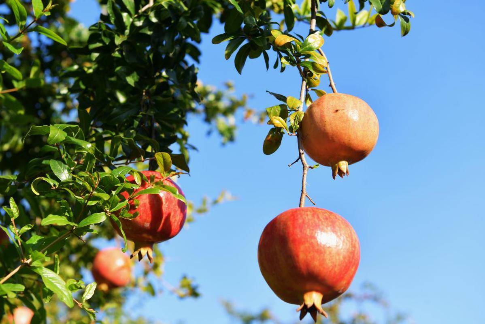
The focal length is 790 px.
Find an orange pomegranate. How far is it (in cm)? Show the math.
Pixel: (339, 131)
Opposite edges: (321, 164), (356, 97)
Span in pixels = √((356 - 321)² + (164 - 97)²) = 76 px
Physical span ≈ 8.1 cm
Distance = focal length · physical span / span in pixels = 790 · 8.1 / 76 = 84.2 cm
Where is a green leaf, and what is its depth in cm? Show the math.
Pixel: (54, 284)
Opposite edges: (38, 267), (73, 305)
Span in pixels = √((73 - 38)² + (305 - 267)²) = 52 px
Physical span ≈ 5.3 cm
Distance = focal length · physical span / span in pixels = 790 · 5.3 / 52 = 80.5 cm
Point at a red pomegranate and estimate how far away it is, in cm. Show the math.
Pixel: (154, 216)
Opposite edges: (138, 259), (168, 179)
Span in pixels = √((168 - 138)² + (259 - 179)²) = 85 px
Physical span ≈ 10.0 cm
Distance = focal length · physical span / span in pixels = 790 · 10.0 / 85 = 92.9 cm
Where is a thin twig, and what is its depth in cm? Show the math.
Pixel: (328, 71)
Opposite edges: (321, 48), (335, 93)
Span in pixels = √((335 - 321)² + (93 - 48)²) = 47 px
Physical span ≈ 5.3 cm
Distance = focal length · physical span / span in pixels = 790 · 5.3 / 47 = 89.1 cm
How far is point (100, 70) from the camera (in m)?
1.15
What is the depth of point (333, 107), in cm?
84.2
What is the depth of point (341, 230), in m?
0.80
